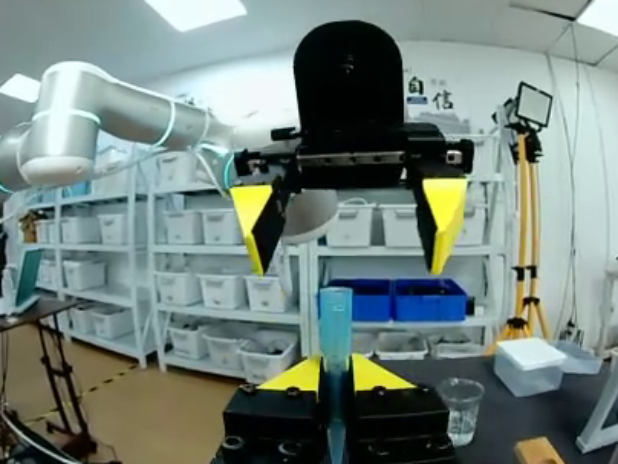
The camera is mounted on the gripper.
i need the depth for the spot at (583,123)
Answer in a sentence.
The camera is 1.89 meters from the spot at (583,123).
How far from the camera would you say the spot at (598,310) is? Tell me briefly.
1.85 meters or so.
Measure the spot at (563,72) to the spot at (410,202), straight line. Tell me briefly.
Around 1.96 meters, point to point.
The spot at (410,202) is less than 3 meters from camera, true? Yes or no?
Yes.
What depth does the camera see the spot at (159,232) at? Tell me briefly.
Around 2.46 meters.
Now find how far the spot at (583,123) is from the spot at (357,305). Answer in a sentence.
The distance is about 2.47 meters.
Is the camera more than 0.8 meters away from the spot at (357,305)? Yes or no?
Yes.
Depth reading at the spot at (563,72)? Tell me briefly.
Roughly 1.92 meters.
